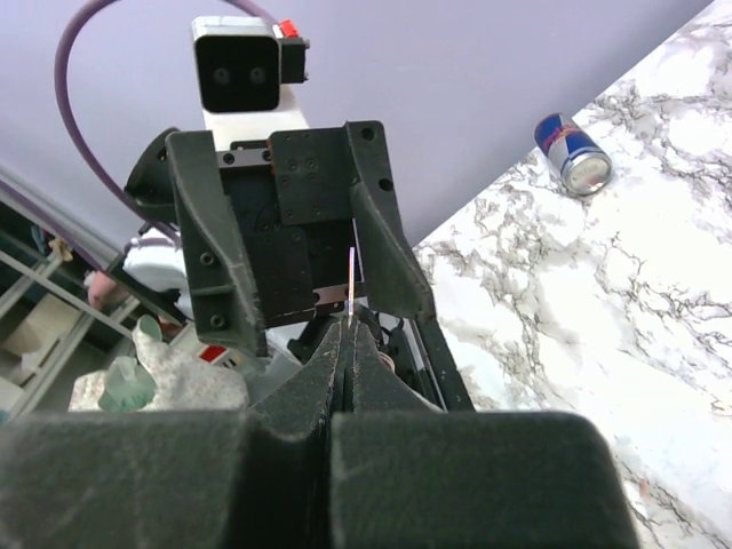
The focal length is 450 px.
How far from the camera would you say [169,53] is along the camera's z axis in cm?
55.7

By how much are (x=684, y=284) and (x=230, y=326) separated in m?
0.378

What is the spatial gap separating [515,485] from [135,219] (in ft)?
2.417

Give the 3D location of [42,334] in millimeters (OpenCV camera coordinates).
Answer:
(-1667, 294, 2267)

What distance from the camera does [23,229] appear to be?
2168 mm

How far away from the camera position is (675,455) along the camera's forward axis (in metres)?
0.310

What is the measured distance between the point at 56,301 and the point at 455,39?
255.8 cm

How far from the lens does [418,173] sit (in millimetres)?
701

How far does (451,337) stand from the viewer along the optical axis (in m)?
0.538

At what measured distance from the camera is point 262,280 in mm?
226

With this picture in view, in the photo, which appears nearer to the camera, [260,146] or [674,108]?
[260,146]

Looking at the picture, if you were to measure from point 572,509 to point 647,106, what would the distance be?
2.160 ft

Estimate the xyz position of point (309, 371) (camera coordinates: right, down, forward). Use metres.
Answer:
(-0.014, 0.022, 0.103)

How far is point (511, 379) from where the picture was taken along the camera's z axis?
44.2cm

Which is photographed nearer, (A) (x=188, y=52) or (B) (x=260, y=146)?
(B) (x=260, y=146)

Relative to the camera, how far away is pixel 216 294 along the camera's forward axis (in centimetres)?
20.4

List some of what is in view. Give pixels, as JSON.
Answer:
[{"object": "key", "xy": [350, 280]}]

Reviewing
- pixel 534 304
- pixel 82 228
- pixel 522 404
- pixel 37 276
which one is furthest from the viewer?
pixel 37 276
